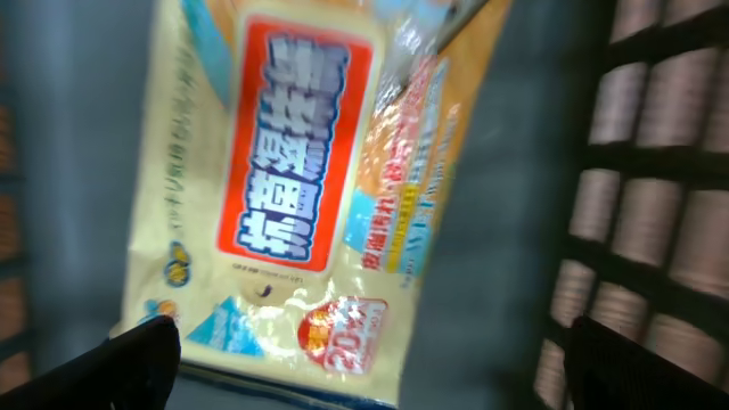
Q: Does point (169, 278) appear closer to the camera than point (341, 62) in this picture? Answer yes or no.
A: no
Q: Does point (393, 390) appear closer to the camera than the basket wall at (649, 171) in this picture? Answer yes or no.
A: no
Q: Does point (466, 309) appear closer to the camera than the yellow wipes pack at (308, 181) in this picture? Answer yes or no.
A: no
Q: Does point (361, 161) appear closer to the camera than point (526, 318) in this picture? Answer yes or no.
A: yes
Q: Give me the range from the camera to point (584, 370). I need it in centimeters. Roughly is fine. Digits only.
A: 8
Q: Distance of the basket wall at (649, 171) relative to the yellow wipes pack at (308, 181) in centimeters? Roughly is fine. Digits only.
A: 11
